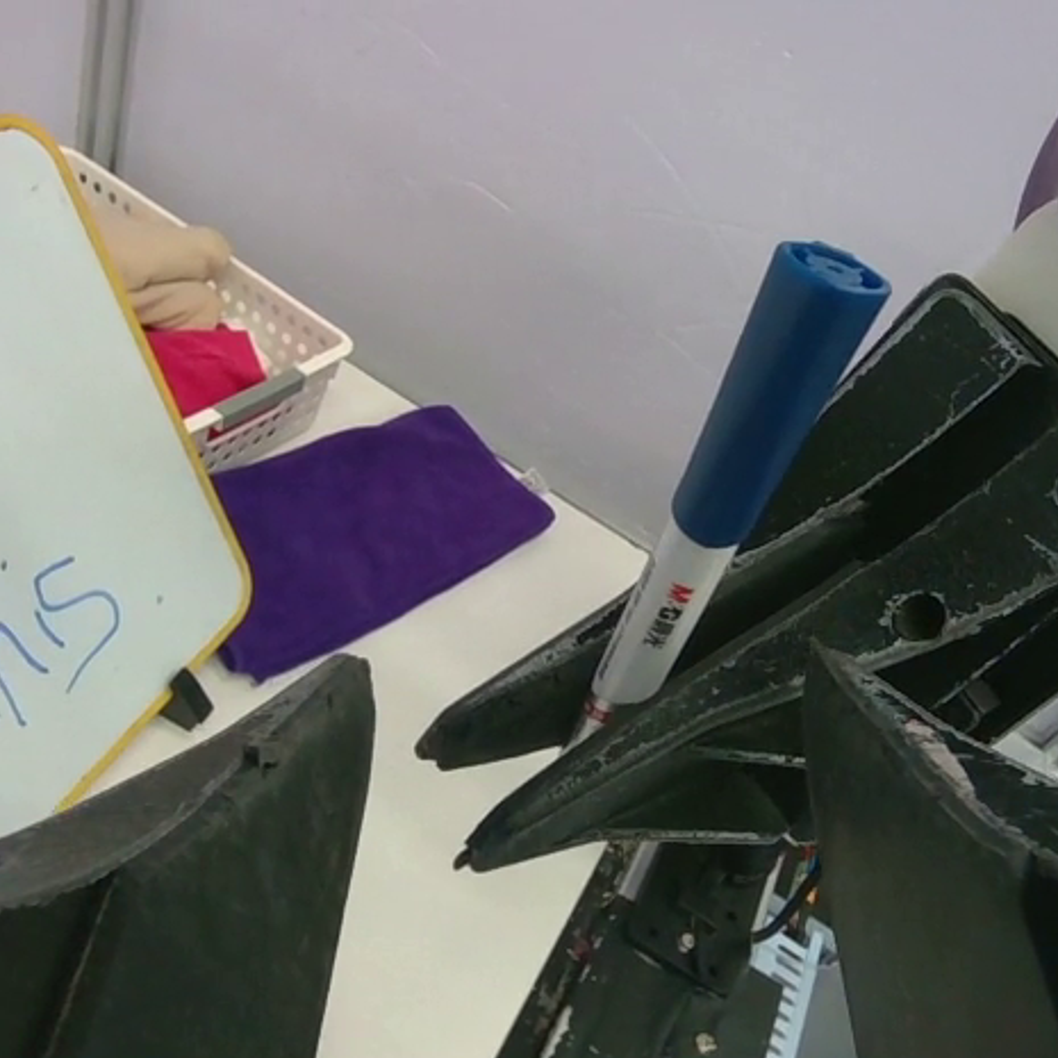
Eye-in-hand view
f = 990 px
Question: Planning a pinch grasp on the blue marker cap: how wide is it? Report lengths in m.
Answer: around 0.011 meters

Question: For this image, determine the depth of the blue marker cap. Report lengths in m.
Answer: around 0.094 meters

